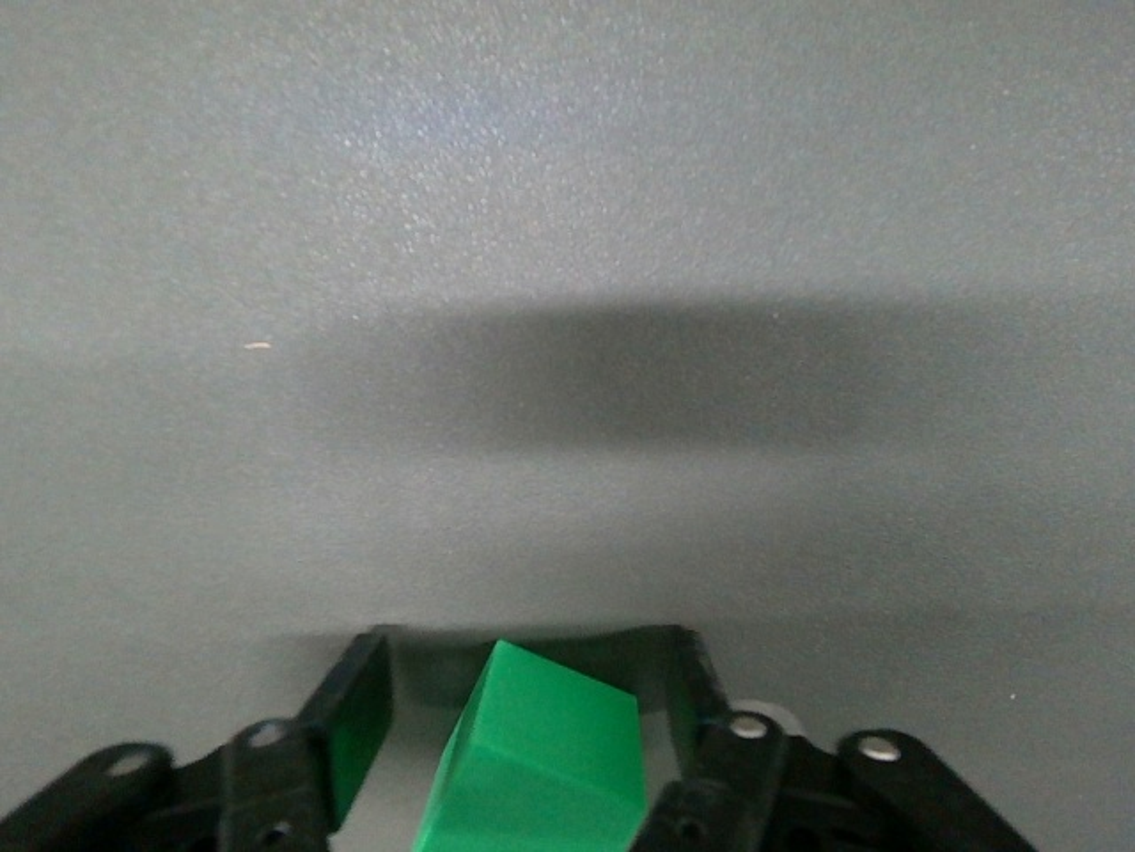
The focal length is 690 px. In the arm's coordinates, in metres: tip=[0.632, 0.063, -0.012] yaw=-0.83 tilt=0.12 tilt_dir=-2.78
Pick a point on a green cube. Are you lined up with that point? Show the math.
Green cube: pixel (534, 771)
Going straight down, the gripper lands at: (529, 693)
Gap right in the picture ≈ 0.005 m
Gap up in the picture ≈ 0.010 m (measured in the arm's xy plane; from this camera angle, the point appears below the landing spot)
Picture right, in the arm's axes = (cos(yaw), sin(yaw)) = (cos(-0.83), sin(-0.83)) = (0.675, -0.738)
Picture up, in the arm's axes = (-sin(yaw), cos(yaw)) = (0.738, 0.675)
Move = gap right · picture right + gap up · picture up = 0.005 · (0.675, -0.738) + 0.010 · (0.738, 0.675) = (0.011, 0.003) m
Goal = tip + move = (0.632, 0.063) + (0.011, 0.003) = (0.643, 0.066) m
Distance to move = √(0.011² + 0.003²) = 0.011 m
Lined up (within 0.02 m)? 0.011 < 0.02, so yes
